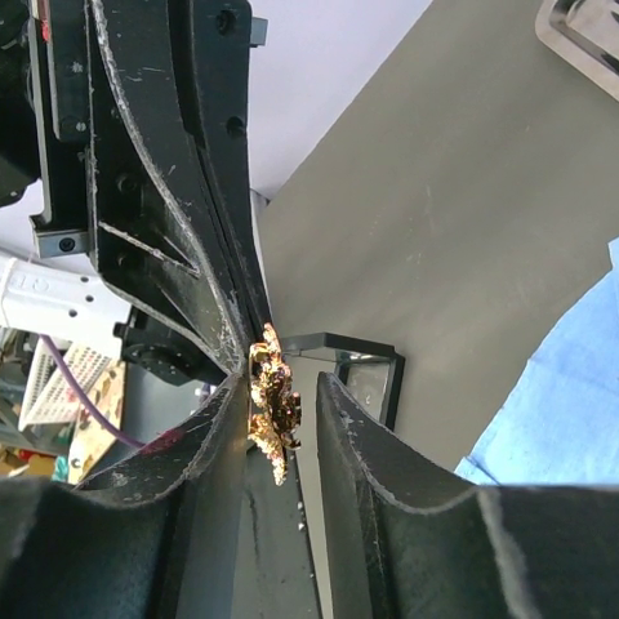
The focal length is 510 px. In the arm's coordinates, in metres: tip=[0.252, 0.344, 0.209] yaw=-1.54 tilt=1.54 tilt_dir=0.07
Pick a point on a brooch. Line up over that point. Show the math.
Brooch: at (274, 410)
Going straight down, the gripper lands at: (282, 382)
Offset right in the image ≈ 0.005 m
Offset up in the image ≈ -0.014 m
Image right, in the arm's axes = (cos(yaw), sin(yaw)) = (cos(-1.54), sin(-1.54)) = (0.031, -1.000)
Image up, in the arm's axes = (-sin(yaw), cos(yaw)) = (1.000, 0.031)
Move = offset right × image right + offset up × image up = 0.005 × (0.031, -1.000) + (-0.014) × (1.000, 0.031) = (-0.014, -0.005) m
New position = tip + move = (0.252, 0.344) + (-0.014, -0.005) = (0.238, 0.339) m
Length of the move = √((-0.014)² + (-0.005)²) = 0.015 m
Lined up before the move (within 0.02 m)? 0.015 < 0.02, so yes
